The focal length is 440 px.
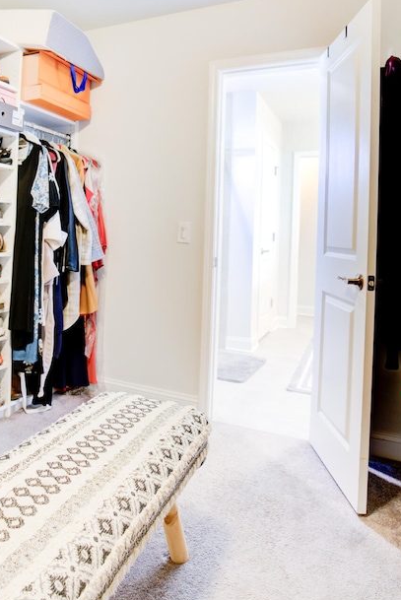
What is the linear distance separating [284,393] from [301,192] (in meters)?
3.68

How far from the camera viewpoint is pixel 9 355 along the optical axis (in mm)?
2422

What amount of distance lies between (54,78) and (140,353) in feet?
5.76

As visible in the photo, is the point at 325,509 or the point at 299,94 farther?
the point at 299,94

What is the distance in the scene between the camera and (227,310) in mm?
4347

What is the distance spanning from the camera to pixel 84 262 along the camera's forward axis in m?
2.58

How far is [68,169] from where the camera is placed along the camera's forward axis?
247 cm

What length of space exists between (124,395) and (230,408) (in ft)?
4.51

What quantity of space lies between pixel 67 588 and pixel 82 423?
1.97 feet

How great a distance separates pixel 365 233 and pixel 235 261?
2.53 metres

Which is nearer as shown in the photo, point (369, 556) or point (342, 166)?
point (369, 556)

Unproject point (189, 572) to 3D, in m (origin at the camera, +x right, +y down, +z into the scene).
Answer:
(-0.05, 0.85, 1.55)

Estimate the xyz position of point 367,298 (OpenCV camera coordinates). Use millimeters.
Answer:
(651, -24, 1816)

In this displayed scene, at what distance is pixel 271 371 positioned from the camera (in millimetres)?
3760

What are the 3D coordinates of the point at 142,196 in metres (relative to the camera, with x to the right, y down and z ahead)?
(-0.37, -0.67, 2.69)

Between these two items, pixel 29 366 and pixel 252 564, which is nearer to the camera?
pixel 252 564

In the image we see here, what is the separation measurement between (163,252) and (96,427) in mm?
1476

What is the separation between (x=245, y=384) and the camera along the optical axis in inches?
134

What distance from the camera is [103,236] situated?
2766 mm

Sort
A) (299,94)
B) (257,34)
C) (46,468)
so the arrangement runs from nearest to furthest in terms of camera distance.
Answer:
1. (46,468)
2. (257,34)
3. (299,94)

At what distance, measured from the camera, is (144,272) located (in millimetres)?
2753

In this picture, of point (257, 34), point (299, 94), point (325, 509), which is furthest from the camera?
point (299, 94)

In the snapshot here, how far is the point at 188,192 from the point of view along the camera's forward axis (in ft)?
8.47
